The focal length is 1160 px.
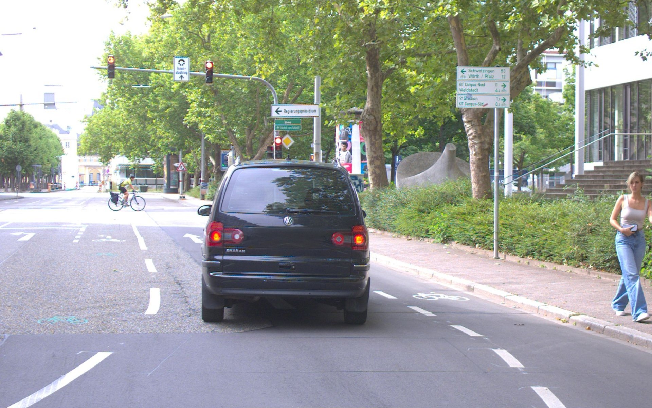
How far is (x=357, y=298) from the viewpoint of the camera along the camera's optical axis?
1147 centimetres

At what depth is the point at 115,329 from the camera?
1161cm

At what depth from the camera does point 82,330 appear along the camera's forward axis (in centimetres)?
1151

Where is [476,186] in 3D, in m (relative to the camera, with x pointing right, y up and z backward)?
(3.74, 0.34, -28.42)

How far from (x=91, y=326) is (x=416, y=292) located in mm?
6044

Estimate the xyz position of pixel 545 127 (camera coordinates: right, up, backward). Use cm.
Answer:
(1388, 451, -7281)

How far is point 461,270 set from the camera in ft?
64.1

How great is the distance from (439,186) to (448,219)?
3.26 metres

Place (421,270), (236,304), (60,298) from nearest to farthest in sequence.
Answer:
1. (236,304)
2. (60,298)
3. (421,270)

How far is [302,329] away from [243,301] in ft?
2.60

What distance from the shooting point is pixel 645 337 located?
11.7 metres

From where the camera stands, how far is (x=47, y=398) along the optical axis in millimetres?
8014

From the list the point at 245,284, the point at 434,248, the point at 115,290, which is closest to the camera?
the point at 245,284

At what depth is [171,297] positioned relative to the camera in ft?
48.7

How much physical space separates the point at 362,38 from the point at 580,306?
20.2 m

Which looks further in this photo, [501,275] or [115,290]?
[501,275]

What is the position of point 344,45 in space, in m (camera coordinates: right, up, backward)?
(0.60, 4.51, -34.16)

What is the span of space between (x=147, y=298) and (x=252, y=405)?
281 inches

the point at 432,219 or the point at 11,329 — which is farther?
the point at 432,219

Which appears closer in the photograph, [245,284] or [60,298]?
[245,284]

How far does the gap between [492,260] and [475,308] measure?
6.92m

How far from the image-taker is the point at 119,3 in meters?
34.2

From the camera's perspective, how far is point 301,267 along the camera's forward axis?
37.1 ft
